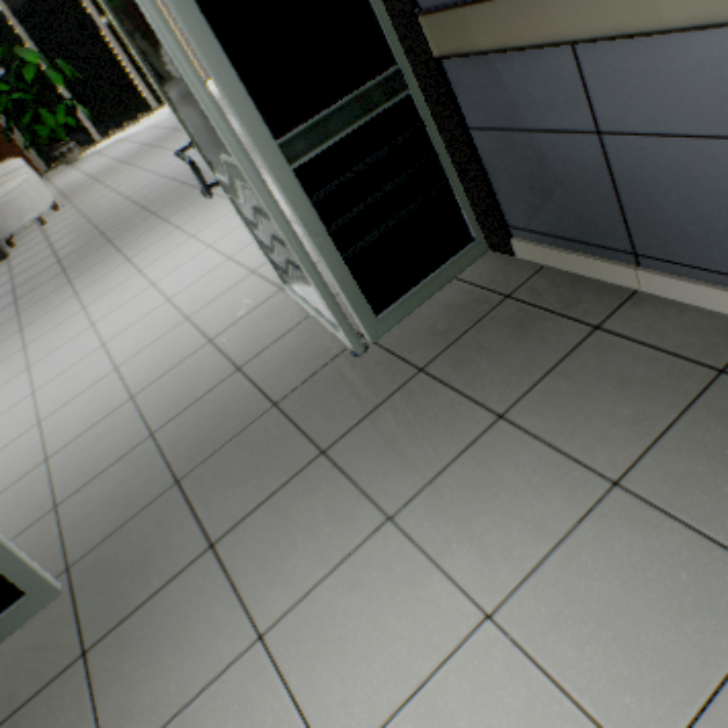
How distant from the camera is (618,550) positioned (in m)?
1.67

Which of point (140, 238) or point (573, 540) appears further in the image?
point (140, 238)

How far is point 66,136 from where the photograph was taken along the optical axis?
45.3 feet

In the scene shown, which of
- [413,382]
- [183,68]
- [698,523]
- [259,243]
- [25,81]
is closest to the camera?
[698,523]

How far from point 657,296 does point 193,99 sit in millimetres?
1903

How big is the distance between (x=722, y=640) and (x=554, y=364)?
3.52 feet

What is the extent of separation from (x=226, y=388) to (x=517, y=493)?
1745mm

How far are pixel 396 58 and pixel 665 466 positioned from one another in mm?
1868

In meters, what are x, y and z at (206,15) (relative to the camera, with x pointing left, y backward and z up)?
(0.54, -2.23, 1.22)

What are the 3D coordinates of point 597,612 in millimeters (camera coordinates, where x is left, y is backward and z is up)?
(-565, -1583, -585)

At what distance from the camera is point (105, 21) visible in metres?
13.4

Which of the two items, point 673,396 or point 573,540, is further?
point 673,396

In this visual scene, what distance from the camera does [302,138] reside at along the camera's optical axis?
2520 millimetres

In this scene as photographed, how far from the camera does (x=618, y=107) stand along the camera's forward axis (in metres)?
1.88

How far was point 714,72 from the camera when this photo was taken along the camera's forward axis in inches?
60.8

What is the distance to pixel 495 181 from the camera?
270 centimetres

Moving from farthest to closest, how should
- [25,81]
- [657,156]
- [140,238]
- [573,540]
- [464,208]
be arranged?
[25,81], [140,238], [464,208], [657,156], [573,540]

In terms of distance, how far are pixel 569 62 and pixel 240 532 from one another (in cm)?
192

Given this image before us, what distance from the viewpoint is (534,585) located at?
1716 mm

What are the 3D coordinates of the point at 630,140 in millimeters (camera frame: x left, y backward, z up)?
(-837, -1929, 702)

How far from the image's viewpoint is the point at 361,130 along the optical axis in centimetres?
263

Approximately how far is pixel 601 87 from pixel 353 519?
157 centimetres
